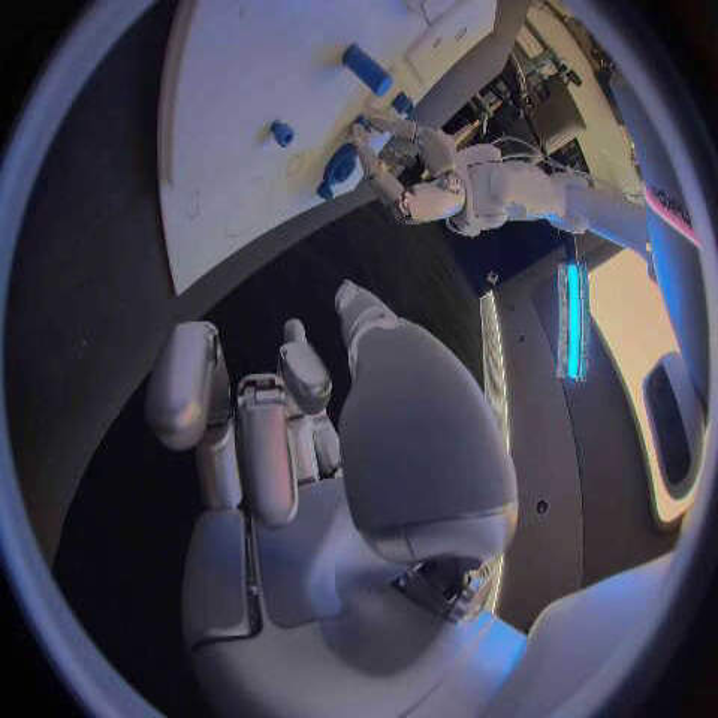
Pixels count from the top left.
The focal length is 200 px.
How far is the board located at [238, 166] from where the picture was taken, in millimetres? Somewhere near 115 millimetres.
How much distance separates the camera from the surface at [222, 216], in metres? I'd estimate 0.141 metres.
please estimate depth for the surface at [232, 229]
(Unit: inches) Estimated at 6.7 inches.
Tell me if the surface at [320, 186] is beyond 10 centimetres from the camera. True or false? true
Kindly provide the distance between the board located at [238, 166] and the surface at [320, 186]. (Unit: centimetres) approx 17.0 centimetres
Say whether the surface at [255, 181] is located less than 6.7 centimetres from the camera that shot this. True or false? false
